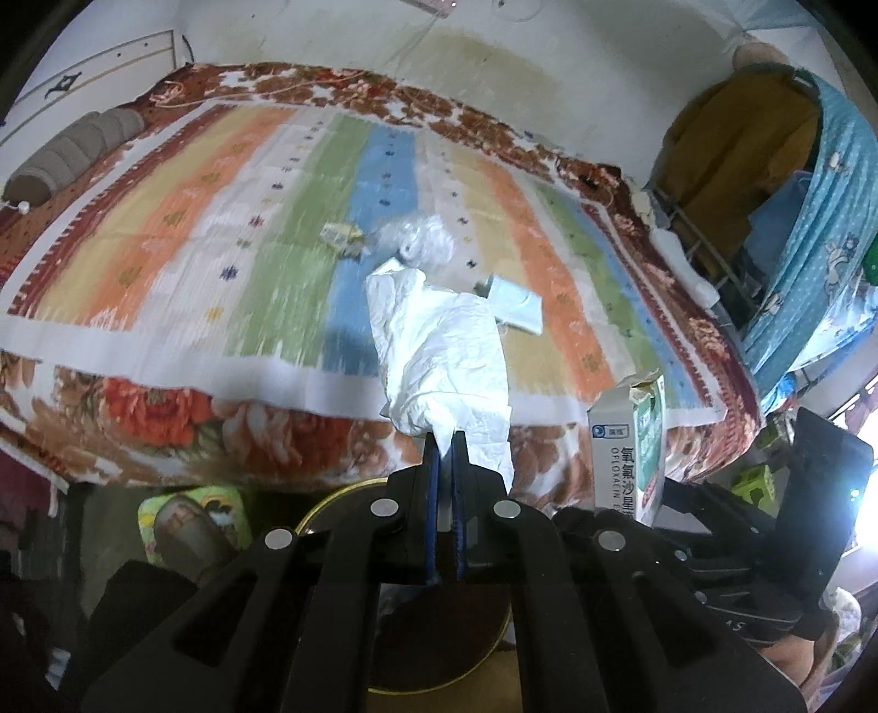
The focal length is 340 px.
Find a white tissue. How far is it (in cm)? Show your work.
Pixel: (437, 340)
Opposite edges: (383, 383), (505, 367)
Size in the image = sqrt((505 - 383)**2 + (383 - 367)**2) = 123 px
Real size ~ 5.4 cm
Distance = focal length * real size / size in the image = 340 * 5.4 / 123 = 14.9 cm
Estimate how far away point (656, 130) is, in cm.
99.9
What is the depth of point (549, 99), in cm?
96.0
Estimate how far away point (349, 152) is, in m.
0.599
